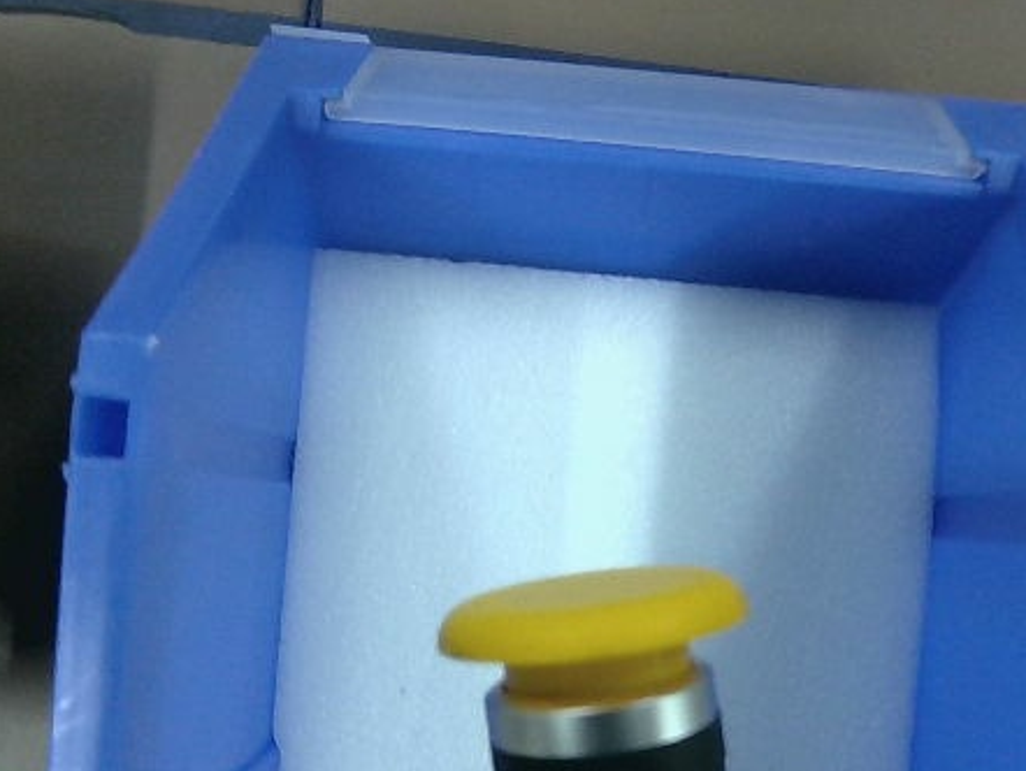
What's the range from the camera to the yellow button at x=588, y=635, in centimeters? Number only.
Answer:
13.4
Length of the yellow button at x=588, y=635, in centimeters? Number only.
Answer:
4.0
